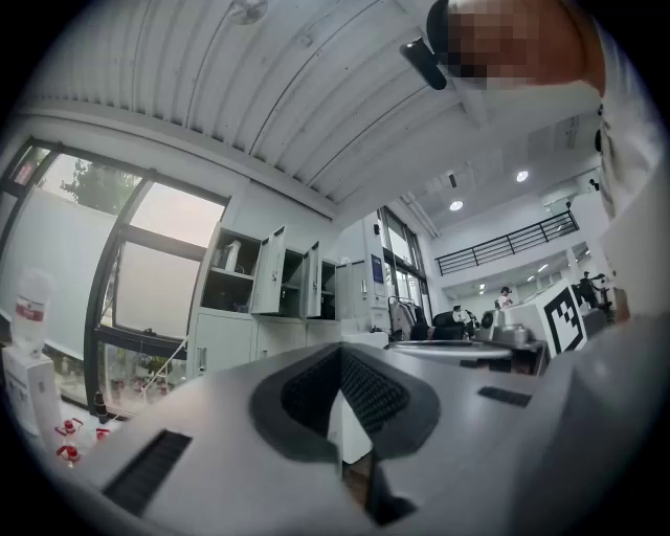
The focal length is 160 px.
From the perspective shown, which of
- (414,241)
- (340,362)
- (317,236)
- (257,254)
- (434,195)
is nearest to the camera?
(340,362)

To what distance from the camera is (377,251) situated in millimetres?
2618

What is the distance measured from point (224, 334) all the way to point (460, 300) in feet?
24.190

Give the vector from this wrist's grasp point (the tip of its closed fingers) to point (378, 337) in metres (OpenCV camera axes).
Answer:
(0.361, 0.545, 1.191)

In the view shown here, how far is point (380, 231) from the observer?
3.582 meters

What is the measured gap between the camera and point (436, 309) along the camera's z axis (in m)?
4.630

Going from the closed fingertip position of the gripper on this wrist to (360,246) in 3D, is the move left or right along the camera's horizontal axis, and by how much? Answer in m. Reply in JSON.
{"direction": "right", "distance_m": 0.356}

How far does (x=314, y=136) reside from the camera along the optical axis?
3.838 ft

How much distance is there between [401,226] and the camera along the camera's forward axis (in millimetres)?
4819

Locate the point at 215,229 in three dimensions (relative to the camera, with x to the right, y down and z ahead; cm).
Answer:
(-63.4, -20.9, 69.6)

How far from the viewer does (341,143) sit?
1.241 meters

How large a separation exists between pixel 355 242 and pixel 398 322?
1.413 m

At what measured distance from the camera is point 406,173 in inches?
53.35

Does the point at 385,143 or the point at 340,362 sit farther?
the point at 385,143

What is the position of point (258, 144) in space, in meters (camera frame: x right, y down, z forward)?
(-0.740, -1.182, 1.175)

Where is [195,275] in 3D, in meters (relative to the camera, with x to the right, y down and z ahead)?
(-1.209, 0.053, 1.091)

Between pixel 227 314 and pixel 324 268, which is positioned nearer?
pixel 227 314

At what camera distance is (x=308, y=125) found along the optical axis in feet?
3.504

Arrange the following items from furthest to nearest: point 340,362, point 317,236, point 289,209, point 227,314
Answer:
point 317,236
point 289,209
point 227,314
point 340,362

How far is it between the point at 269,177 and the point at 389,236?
3.202 metres

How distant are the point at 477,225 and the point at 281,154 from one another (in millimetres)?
6578

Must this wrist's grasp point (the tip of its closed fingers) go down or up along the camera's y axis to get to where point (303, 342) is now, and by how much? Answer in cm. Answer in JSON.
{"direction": "down", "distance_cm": 37.7}

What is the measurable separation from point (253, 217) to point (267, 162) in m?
0.638

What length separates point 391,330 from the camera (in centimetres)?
230.6

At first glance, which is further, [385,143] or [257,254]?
[385,143]

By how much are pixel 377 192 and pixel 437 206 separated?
438.3 centimetres

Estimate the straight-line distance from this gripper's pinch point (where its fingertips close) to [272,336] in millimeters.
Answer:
795
